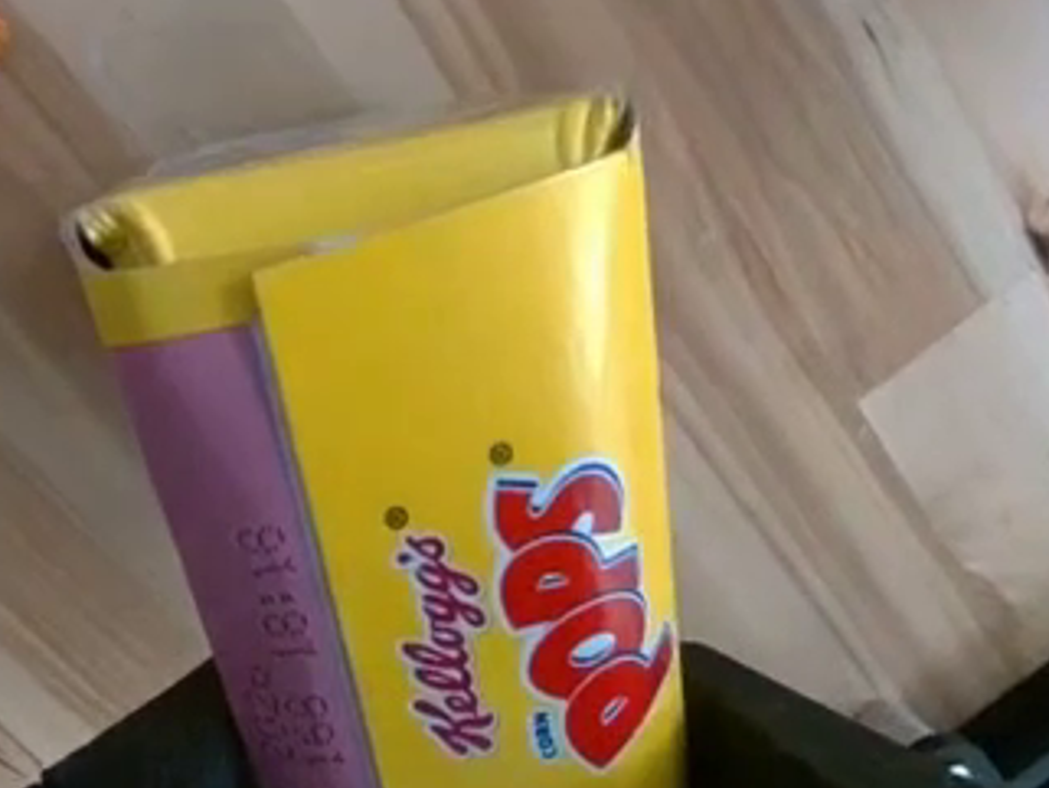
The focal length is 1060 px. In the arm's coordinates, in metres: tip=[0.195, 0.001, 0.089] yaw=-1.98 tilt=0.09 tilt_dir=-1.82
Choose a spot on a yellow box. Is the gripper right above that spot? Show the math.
Yellow box: at (455, 537)
Going straight down, the gripper lands at: (481, 685)
Error right in the image ≈ -0.008 m
Error up in the image ≈ 0.026 m
Image right, in the arm's axes = (cos(yaw), sin(yaw)) = (cos(-1.98), sin(-1.98)) = (-0.398, -0.917)
Image up, in the arm's axes = (-sin(yaw), cos(yaw)) = (0.917, -0.398)
Move = error right × image right + error up × image up = -0.008 × (-0.398, -0.917) + 0.026 × (0.917, -0.398) = (0.027, -0.003) m
New position = tip + move = (0.195, 0.001) + (0.027, -0.003) = (0.222, -0.002) m
Distance to move = √(0.027² + (-0.003)²) = 0.027 m
Lined up (within 0.02 m)? 0.027 ≥ 0.02, so no
